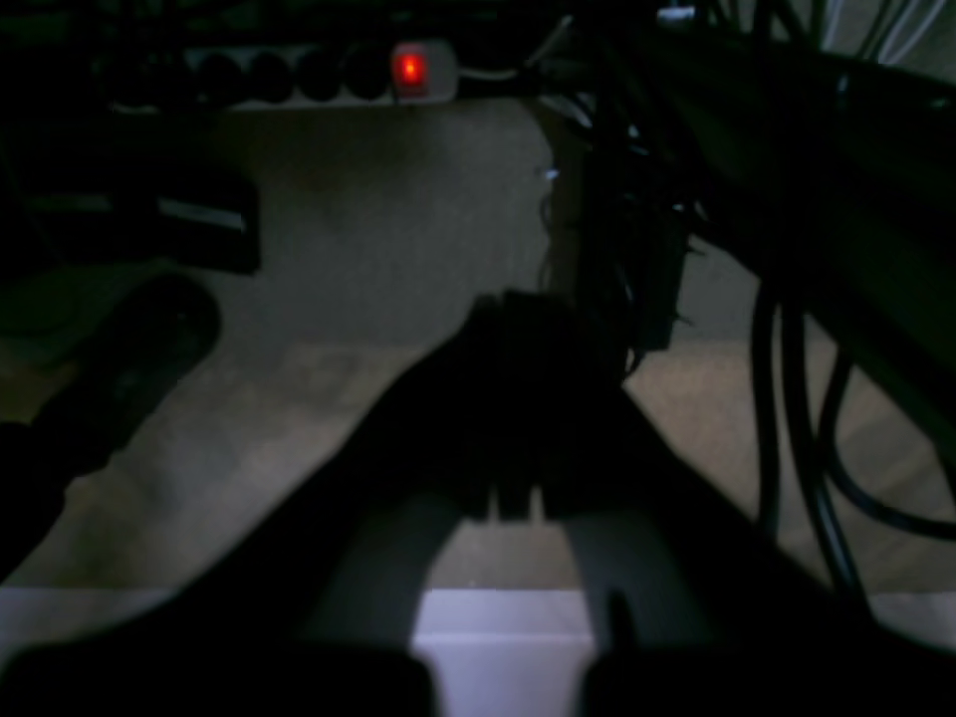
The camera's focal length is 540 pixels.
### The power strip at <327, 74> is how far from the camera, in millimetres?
Maybe 468 millimetres.

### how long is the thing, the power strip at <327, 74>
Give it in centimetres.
Best guess, 23.4 centimetres.

